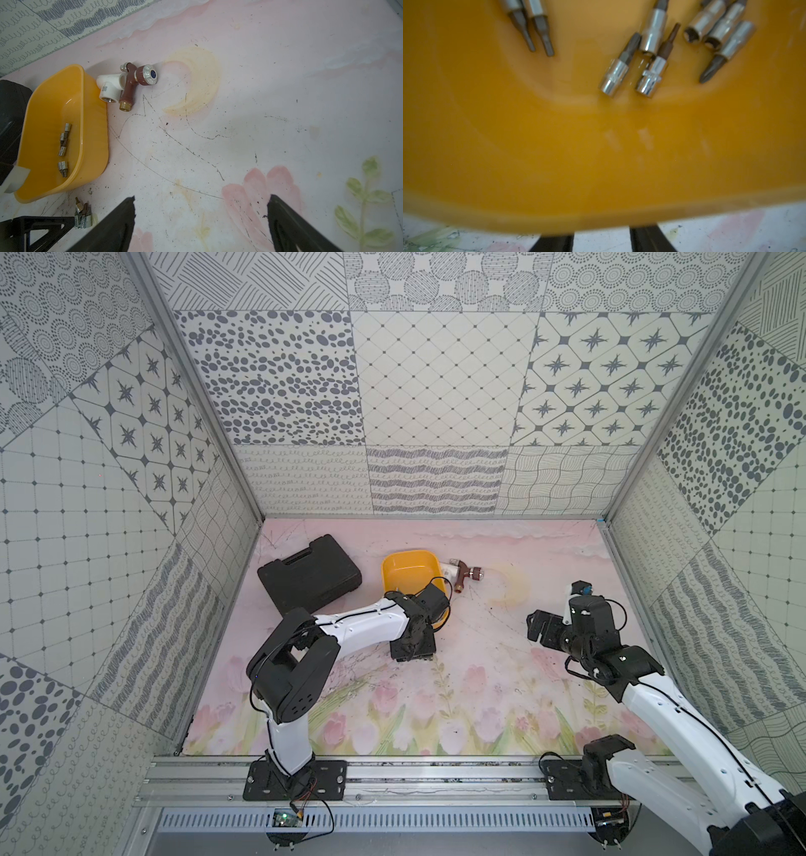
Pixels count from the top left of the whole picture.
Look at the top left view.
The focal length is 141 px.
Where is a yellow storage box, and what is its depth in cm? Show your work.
Location: (93, 121)
Endpoints: (60, 192), (71, 65)
Size in the image = sqrt((71 - 60)**2 + (192 - 65)**2) = 127 px
Physical size ~ 24.5 cm
Distance from the camera = focal length * physical size / size in the image = 141 * 24.5 / 127 = 27.2 cm
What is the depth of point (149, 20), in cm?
37.9
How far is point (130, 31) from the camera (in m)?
0.390
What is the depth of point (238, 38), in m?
0.281
